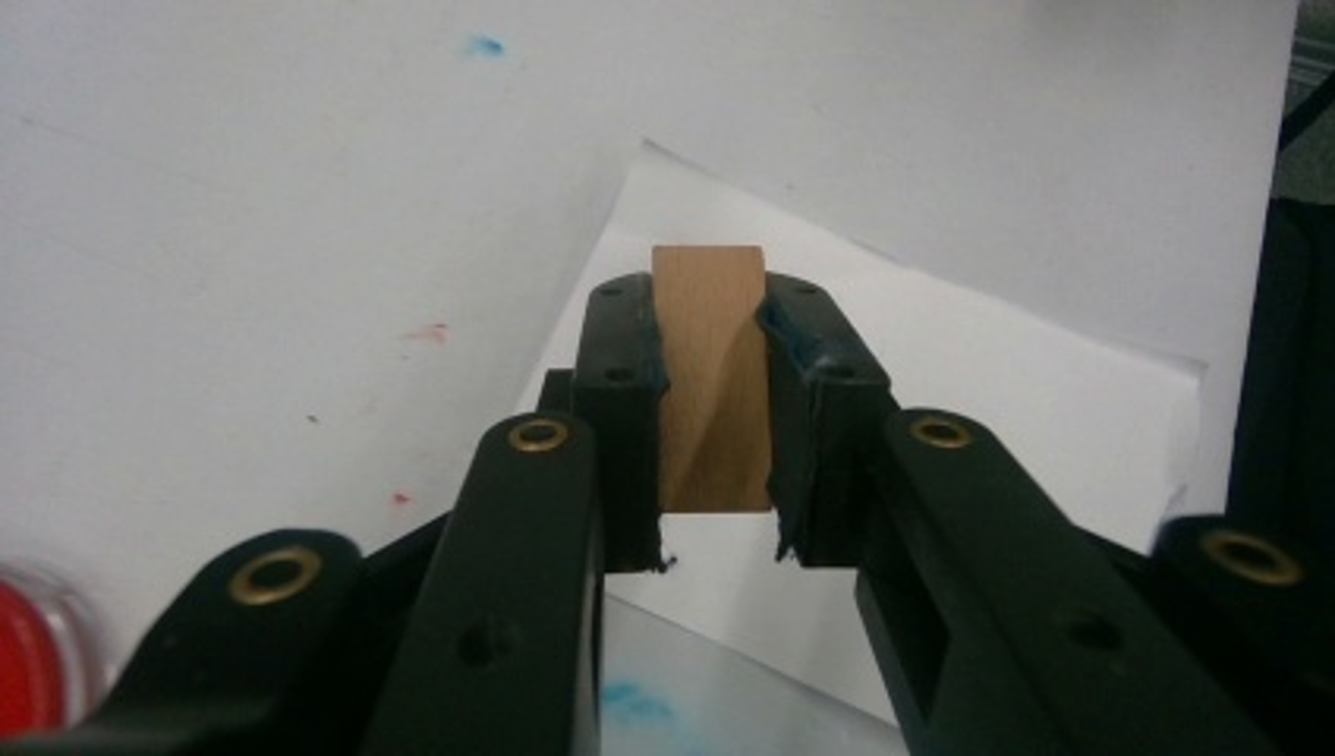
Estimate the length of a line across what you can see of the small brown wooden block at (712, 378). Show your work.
True size ≈ 3.7 cm
Opposite edges: (709, 245), (715, 510)
Apparent size = √((715 - 709)² + (510 - 245)²) = 265 px
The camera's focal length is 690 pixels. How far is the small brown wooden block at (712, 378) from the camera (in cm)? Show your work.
Distance from the camera = focal length · true size / apparent size = 690 · 3.7 / 265 = 9.6 cm
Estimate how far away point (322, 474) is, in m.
0.17
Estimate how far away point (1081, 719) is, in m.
0.04
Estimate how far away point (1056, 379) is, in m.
0.17
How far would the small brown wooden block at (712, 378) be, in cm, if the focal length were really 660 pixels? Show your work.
Distance from the camera = focal length · true size / apparent size = 660 · 3.7 / 265 = 9.2 cm
